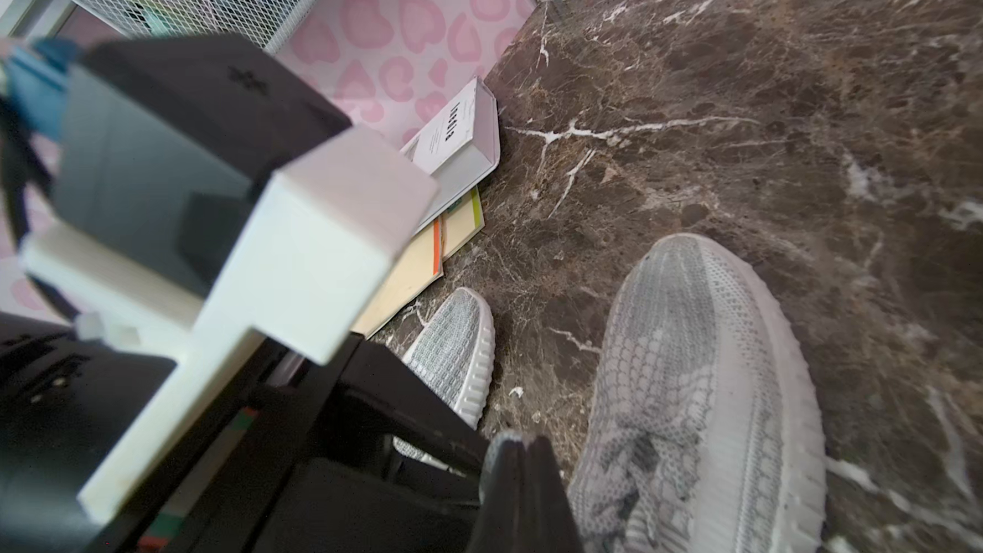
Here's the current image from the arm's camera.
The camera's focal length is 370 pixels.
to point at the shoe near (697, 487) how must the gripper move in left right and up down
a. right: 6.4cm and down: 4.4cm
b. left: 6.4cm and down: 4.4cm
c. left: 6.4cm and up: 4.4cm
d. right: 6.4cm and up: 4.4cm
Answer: a
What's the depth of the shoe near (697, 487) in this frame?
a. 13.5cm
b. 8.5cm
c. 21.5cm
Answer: a
